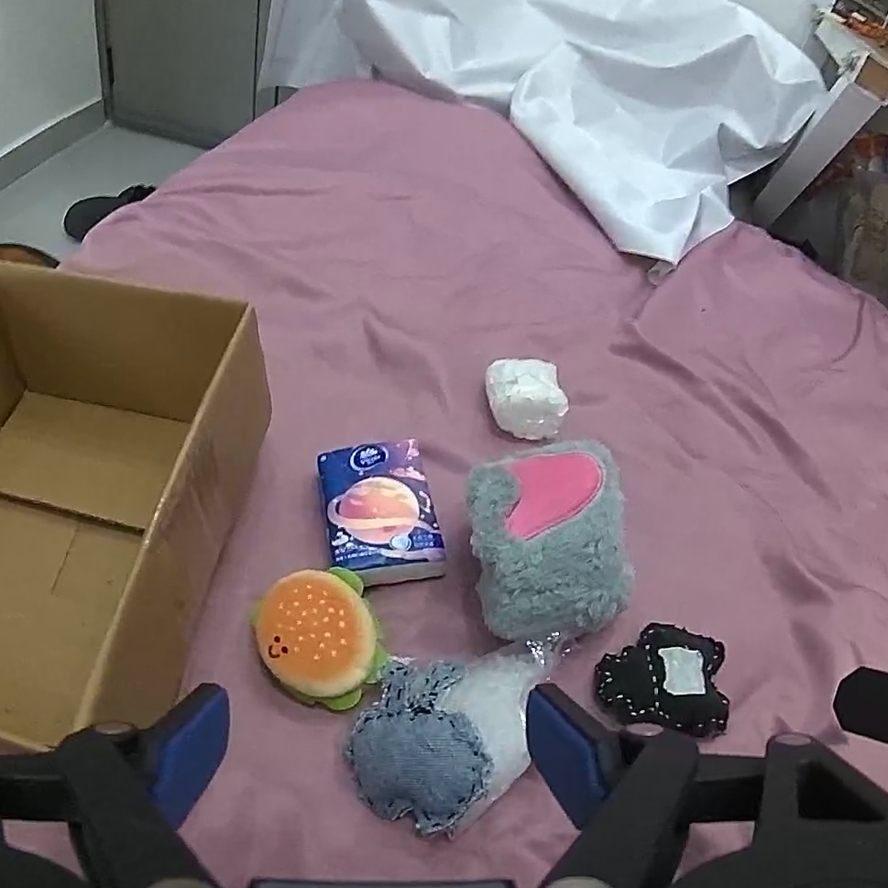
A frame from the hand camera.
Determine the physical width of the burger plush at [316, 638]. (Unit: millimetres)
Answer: Maybe 49 millimetres.
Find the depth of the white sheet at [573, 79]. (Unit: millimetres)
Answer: Roughly 572 millimetres.
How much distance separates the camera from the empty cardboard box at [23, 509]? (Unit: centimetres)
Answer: Close to 31.3 centimetres.
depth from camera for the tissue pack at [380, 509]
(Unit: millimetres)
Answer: 313 millimetres from the camera.
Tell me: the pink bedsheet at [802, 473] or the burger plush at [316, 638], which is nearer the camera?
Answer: It looks like the burger plush is nearer.
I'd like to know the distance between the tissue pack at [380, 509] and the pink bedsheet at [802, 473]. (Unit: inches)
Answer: Looks like 10.9 inches.
